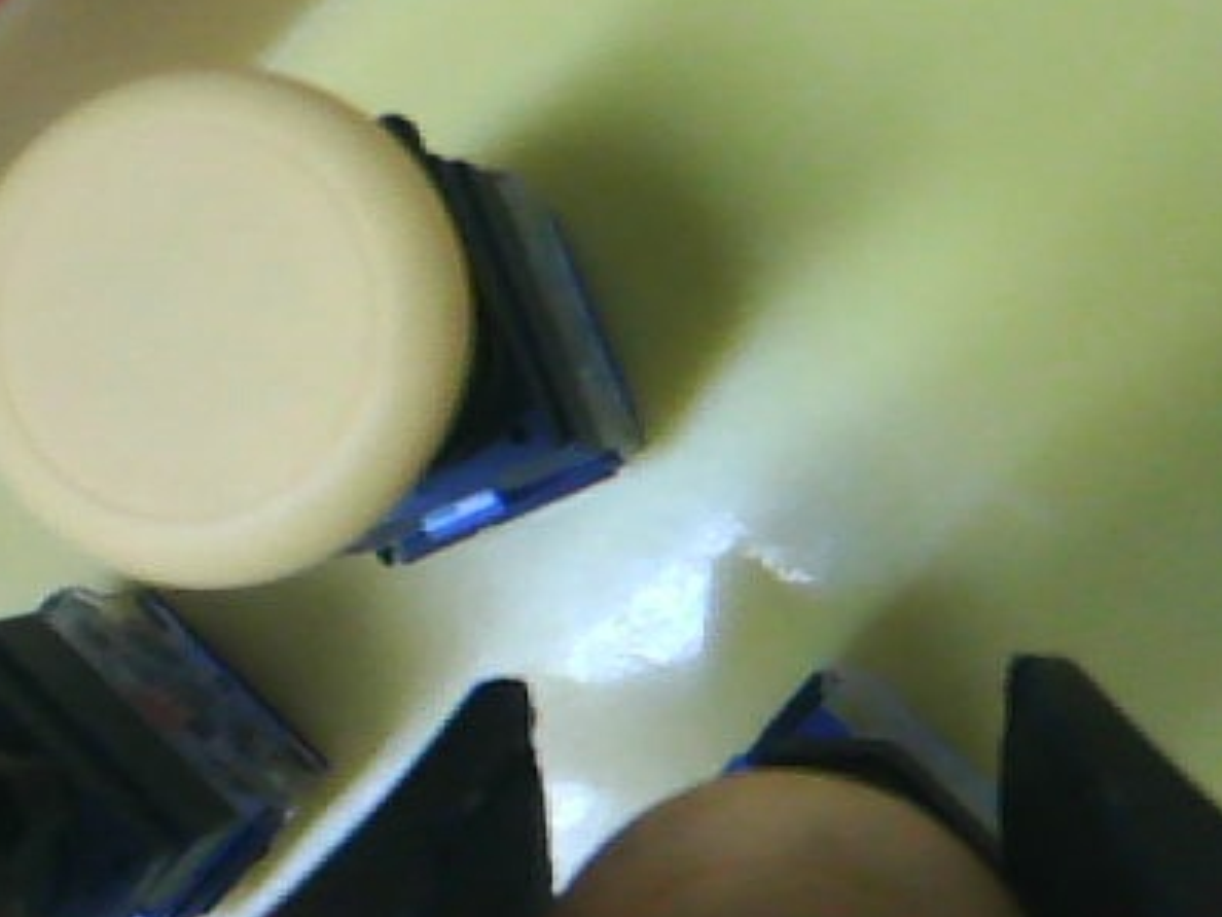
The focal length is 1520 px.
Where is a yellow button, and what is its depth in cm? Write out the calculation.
Position in the image: (220, 316)
Opposite edges: (70, 540), (355, 111)
Size in pixels = sqrt((355 - 70)^2 + (540 - 111)^2) = 515 px
Real size: about 3.8 cm
Depth = focal length * real size / size in pixels = 1520 * 3.8 / 515 = 11.2 cm
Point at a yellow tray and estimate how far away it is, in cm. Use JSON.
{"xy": [1137, 134], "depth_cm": 17.7}
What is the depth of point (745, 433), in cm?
18.2
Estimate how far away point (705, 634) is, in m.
0.181
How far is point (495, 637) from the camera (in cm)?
18.5
